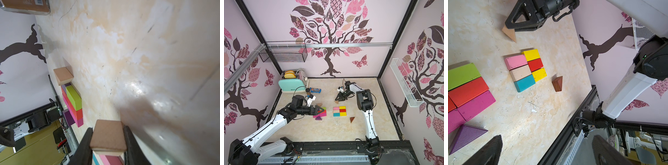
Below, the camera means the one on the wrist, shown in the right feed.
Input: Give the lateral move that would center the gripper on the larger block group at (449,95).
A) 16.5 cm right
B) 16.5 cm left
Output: B
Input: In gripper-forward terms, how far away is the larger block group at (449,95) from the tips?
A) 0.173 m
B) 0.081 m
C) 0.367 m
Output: B
